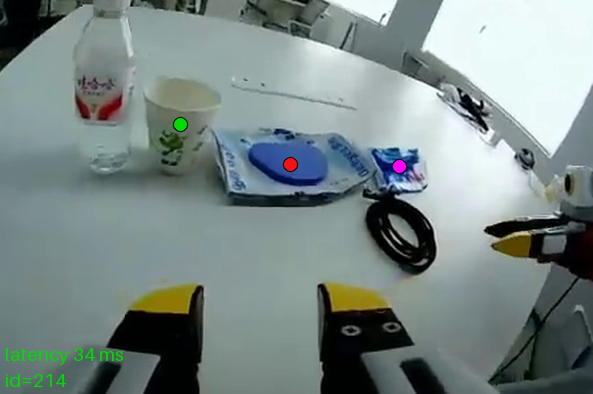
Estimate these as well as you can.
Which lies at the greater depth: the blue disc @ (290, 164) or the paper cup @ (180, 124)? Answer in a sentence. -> My answer is the blue disc.
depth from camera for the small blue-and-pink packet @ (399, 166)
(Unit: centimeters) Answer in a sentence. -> The camera is 41.9 cm from the small blue-and-pink packet @ (399, 166).
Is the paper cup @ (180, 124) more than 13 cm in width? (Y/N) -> N
